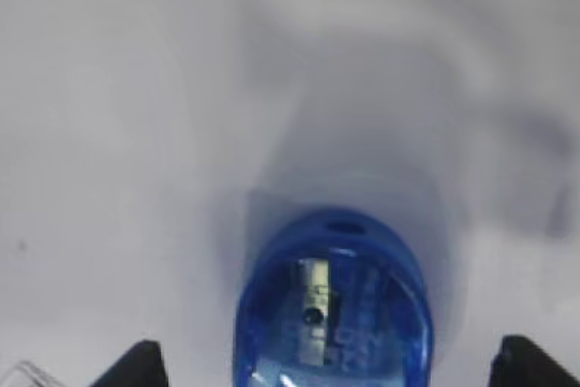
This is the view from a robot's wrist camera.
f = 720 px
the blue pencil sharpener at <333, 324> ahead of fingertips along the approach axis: 1 centimetre
